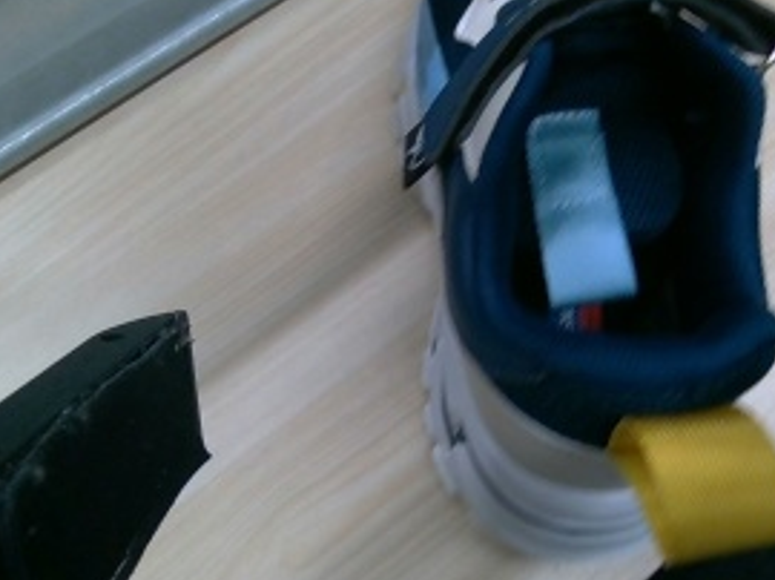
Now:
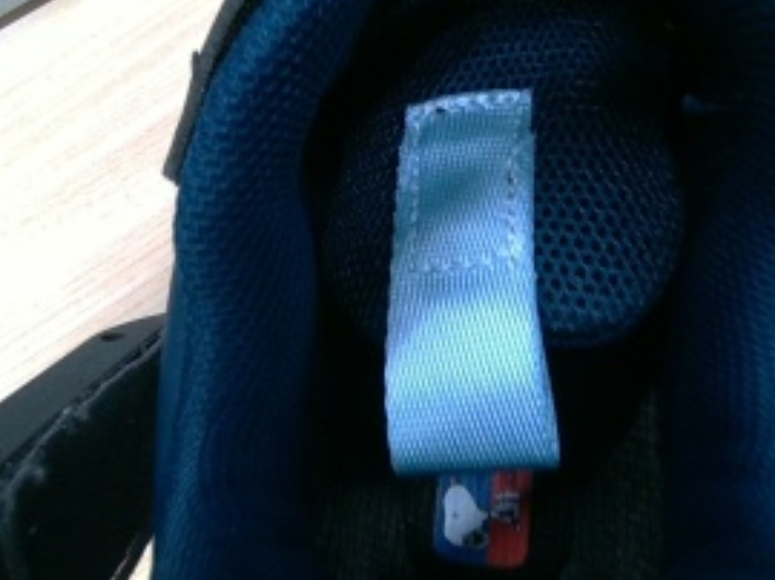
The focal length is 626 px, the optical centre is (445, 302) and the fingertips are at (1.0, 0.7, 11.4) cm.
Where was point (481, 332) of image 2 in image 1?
[592, 234]
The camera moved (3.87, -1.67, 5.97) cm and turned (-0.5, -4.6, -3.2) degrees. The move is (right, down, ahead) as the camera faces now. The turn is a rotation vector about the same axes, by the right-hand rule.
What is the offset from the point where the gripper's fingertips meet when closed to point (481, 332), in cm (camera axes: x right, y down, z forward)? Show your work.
In image 1: (592, 234)
Lens distortion: small
Without the rotation = (592, 234) rotated by (0.5, 4.6, 3.2) degrees = (650, 237)
Parallax in x = 650 - 481 = 169 px
Pixels from centre = 650 - 445 = 205 px
Depth = (focal length * move right - pixels from centre * move ahead) / parallax = (626 * 3.87 - 205 * 5.97) / 169 = (2422.62 - 1223.85) / 169 = 1198.77 / 169 = 7.1 cm
Right of the camera = (x - centre x) * depth / focal length = (481 - 445) * 7.1 / 626 = 0.4 cm
Down from the camera = (y - centre y) * depth / focal length = (332 - 302) * 7.1 / 626 = 0.3 cm
Offset = (right, down, depth) - fingertips = (0.4, 0.3, 7.1) - (1.0, 0.7, 11.4) = (-0.6, -0.4, -4.3) cm
If I closed now, would that point be between the fingertips? maybe
